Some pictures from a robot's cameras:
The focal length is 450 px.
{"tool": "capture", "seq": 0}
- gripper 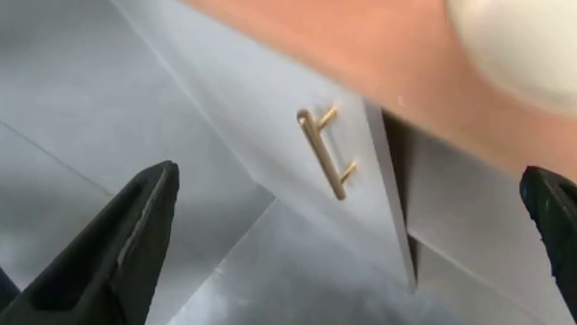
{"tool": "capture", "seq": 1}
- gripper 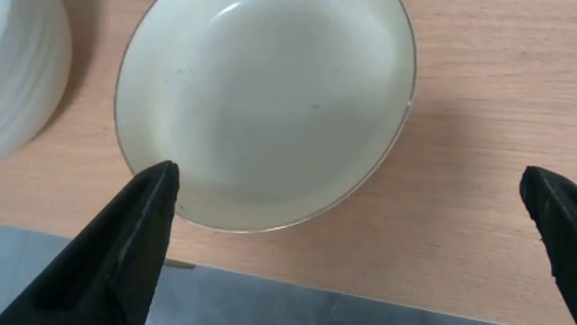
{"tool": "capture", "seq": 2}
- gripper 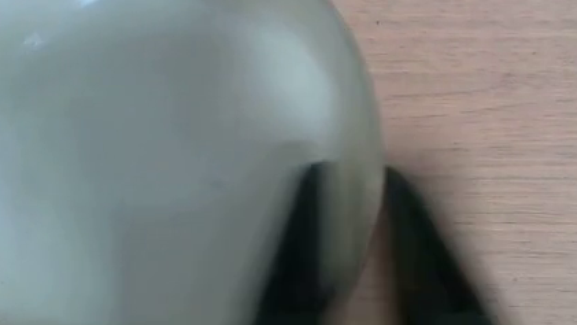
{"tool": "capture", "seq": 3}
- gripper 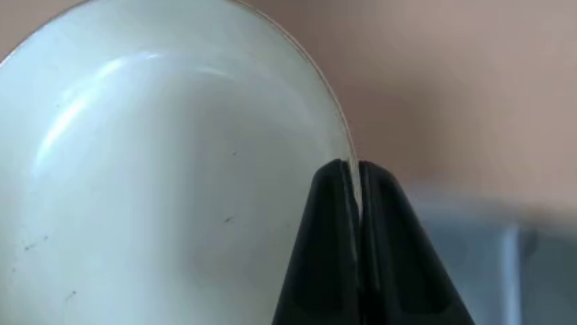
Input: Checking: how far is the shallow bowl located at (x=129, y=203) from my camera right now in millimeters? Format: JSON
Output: {"value_mm": 170}
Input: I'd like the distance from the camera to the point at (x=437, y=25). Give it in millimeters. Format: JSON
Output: {"value_mm": 225}
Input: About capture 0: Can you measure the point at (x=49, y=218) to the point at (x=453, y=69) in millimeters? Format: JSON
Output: {"value_mm": 616}
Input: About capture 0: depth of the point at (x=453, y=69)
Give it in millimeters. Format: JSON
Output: {"value_mm": 274}
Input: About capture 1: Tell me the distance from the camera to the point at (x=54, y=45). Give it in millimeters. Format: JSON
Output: {"value_mm": 244}
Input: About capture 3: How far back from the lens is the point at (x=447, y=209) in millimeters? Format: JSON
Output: {"value_mm": 212}
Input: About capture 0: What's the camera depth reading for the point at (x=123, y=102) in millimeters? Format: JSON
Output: {"value_mm": 660}
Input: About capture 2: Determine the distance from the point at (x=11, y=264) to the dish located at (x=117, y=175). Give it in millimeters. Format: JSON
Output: {"value_mm": 45}
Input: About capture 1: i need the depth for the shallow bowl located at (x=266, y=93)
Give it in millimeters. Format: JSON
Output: {"value_mm": 264}
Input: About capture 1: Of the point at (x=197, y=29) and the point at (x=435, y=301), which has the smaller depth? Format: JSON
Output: {"value": "point at (x=435, y=301)"}
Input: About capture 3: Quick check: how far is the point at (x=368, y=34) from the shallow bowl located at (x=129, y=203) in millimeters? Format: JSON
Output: {"value_mm": 144}
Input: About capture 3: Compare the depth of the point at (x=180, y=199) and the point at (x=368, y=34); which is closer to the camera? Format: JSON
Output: {"value": "point at (x=180, y=199)"}
